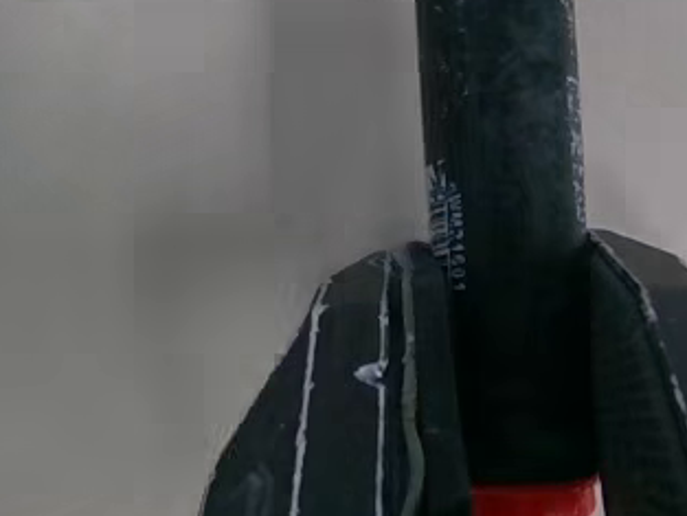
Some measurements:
From where the picture was taken, the round black marker seen at [490, 69] is about 8.7 centimeters away.
The estimated depth of point [286, 198] from the camera is 10.4 centimeters.
The estimated depth of point [205, 236] from the camera is 10.3 centimeters.
The distance between the lens and point [459, 501] is 6.4 centimeters.
Relative to the camera, point [497, 398] sits at a depth of 8.8 centimeters.
The photo places point [99, 339] at a depth of 10.1 centimeters.
The segment joining point [459, 501] and the round black marker seen at [490, 69] has a length of 4.4 centimeters.
